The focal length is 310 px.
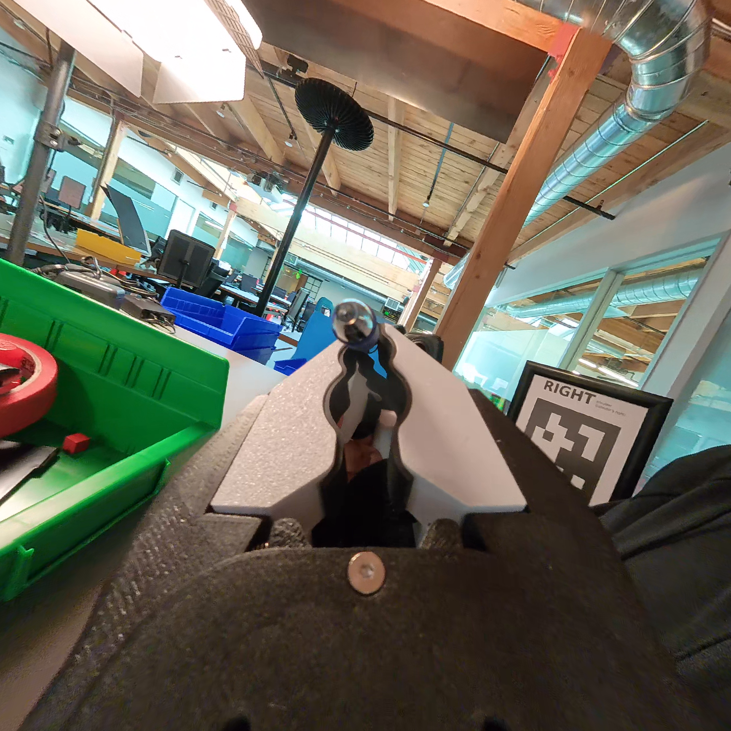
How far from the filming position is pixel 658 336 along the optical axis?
347.4 cm

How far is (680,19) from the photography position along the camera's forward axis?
1227mm

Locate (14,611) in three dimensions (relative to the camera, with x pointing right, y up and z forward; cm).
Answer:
(-15.1, -10.6, 13.2)

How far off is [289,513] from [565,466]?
68.1cm

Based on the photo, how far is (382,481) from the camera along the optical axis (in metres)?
0.187

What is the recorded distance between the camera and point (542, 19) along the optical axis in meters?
1.633

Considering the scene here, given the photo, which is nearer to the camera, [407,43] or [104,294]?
[104,294]

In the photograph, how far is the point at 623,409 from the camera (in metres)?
0.535

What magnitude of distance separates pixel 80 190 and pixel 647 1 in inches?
222.99

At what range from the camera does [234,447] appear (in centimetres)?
7.8

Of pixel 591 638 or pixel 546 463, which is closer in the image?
pixel 591 638

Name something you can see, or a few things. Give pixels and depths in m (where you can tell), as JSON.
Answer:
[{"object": "red tape roll", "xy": [23, 379]}, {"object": "green bin", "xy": [130, 399], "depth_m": 0.245}]

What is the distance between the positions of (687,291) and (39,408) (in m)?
3.730

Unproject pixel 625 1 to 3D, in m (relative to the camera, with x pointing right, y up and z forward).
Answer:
(1.049, 1.470, 1.238)

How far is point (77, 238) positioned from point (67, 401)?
98.04 inches

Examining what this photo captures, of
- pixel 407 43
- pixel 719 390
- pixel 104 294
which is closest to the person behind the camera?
pixel 104 294

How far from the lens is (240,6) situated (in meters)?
0.438

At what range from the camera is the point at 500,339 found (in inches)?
190.89
